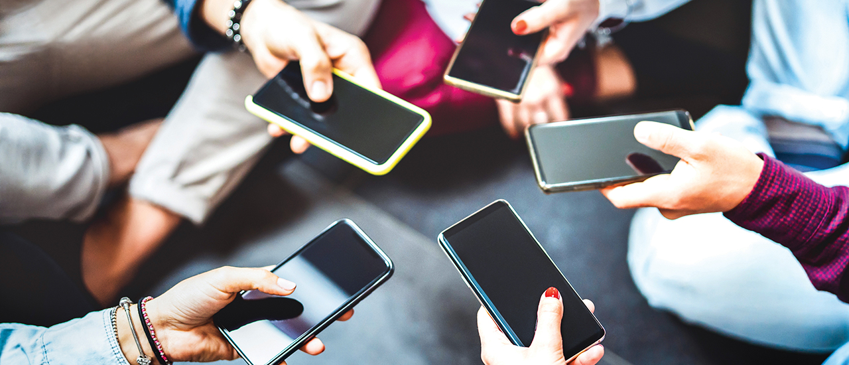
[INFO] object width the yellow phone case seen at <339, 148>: 66 millimeters
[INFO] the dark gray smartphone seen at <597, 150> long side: 129 millimeters
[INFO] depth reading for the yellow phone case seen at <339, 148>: 408 millimeters
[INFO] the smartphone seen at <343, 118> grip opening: 62 millimeters
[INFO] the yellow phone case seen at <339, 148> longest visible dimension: 139 millimeters
